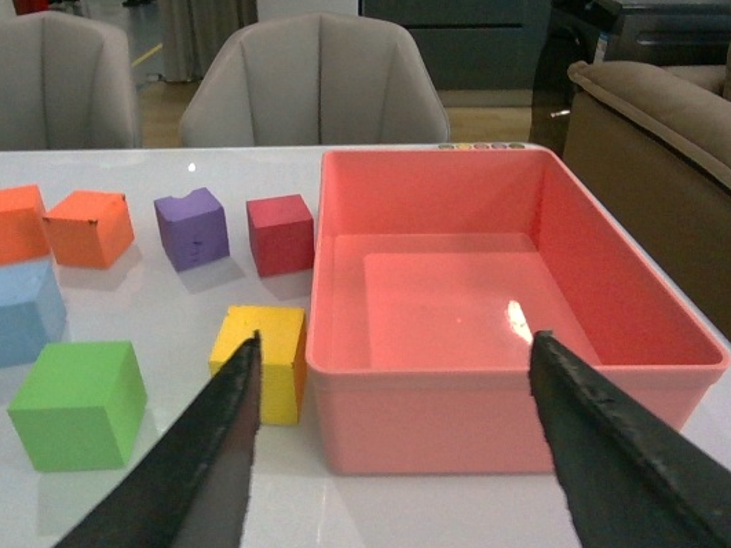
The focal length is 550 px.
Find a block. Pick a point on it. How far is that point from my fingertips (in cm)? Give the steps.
Where the fingertips would meet: at (370, 347), depth ≈ 10.0 cm
Block: at (76, 409), depth ≈ 34.3 cm
Forward = object depth − fingertip depth = 34.3 − 10.0 = 24.3 cm
Right of the fingertips ≈ -16.6 cm
Down from the fingertips ≈ 9.5 cm
Total distance = √(forward² + right² + down²) = √(24.3² + (-16.6)² + 9.5²) = 30.9 cm
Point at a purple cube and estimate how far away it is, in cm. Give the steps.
Position in the image: (193, 230)
Opposite edges: (185, 197), (202, 263)
Size in pixels = √((202 − 185)² + (263 − 197)²) = 68 px
Physical size ≈ 7.2 cm
Depth = focal length × physical size / size in pixels = 550 × 7.2 / 68 = 58.2 cm
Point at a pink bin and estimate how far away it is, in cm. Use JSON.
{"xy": [456, 252], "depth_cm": 59.9}
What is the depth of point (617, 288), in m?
0.431
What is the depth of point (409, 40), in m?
1.027
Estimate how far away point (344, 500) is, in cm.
35.6
